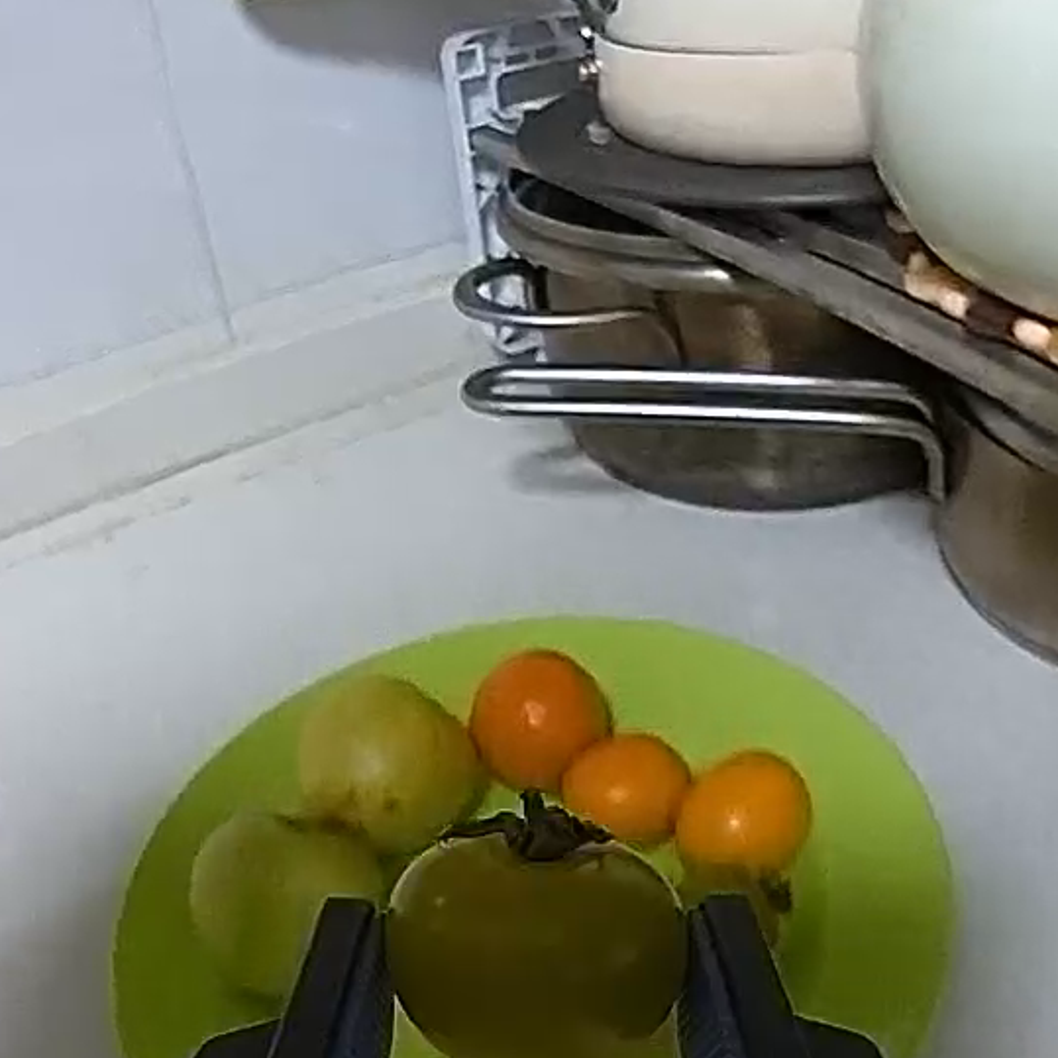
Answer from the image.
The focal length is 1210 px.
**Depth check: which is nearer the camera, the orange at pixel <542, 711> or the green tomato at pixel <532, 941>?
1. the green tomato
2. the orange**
1

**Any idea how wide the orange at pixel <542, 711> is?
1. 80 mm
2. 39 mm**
2

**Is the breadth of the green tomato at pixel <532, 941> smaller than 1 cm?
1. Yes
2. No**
2

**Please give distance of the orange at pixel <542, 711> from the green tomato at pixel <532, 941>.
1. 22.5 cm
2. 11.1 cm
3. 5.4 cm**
1

